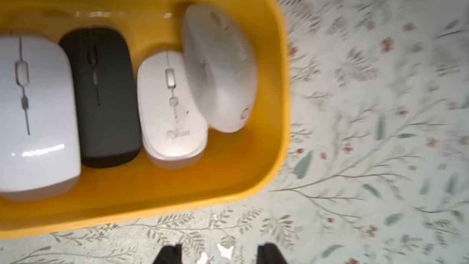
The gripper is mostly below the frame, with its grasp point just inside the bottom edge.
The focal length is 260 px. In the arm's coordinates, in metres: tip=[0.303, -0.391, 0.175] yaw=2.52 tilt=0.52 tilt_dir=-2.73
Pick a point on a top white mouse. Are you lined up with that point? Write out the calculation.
Top white mouse: at (21, 70)
Going straight down, the gripper lands at: (172, 170)
Gap right in the image ≈ -0.101 m
Gap up in the image ≈ 0.073 m
Image right, in the arm's axes = (cos(yaw), sin(yaw)) = (cos(2.52), sin(2.52)) = (-0.813, 0.582)
Image up, in the arm's axes = (-sin(yaw), cos(yaw)) = (-0.582, -0.813)
Move = gap right · image right + gap up · image up = -0.101 · (-0.813, 0.582) + 0.073 · (-0.582, -0.813) = (0.040, -0.118) m
Target = tip + move = (0.303, -0.391) + (0.040, -0.118) = (0.343, -0.509) m
Length of the move = √(0.040² + (-0.118)²) = 0.125 m
Lined up (within 0.02 m)? 0.125 ≥ 0.02, so no
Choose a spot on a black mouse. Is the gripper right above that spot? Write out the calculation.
Black mouse: at (95, 48)
Going straight down, the gripper lands at: (172, 170)
Gap right in the image ≈ -0.058 m
Gap up in the image ≈ 0.094 m
Image right, in the arm's axes = (cos(yaw), sin(yaw)) = (cos(2.52), sin(2.52)) = (-0.813, 0.582)
Image up, in the arm's axes = (-sin(yaw), cos(yaw)) = (-0.582, -0.813)
Move = gap right · image right + gap up · image up = -0.058 · (-0.813, 0.582) + 0.094 · (-0.582, -0.813) = (-0.008, -0.110) m
Target = tip + move = (0.303, -0.391) + (-0.008, -0.110) = (0.295, -0.501) m
Length of the move = √((-0.008)² + (-0.110)²) = 0.110 m
Lined up (within 0.02 m)? 0.110 ≥ 0.02, so no
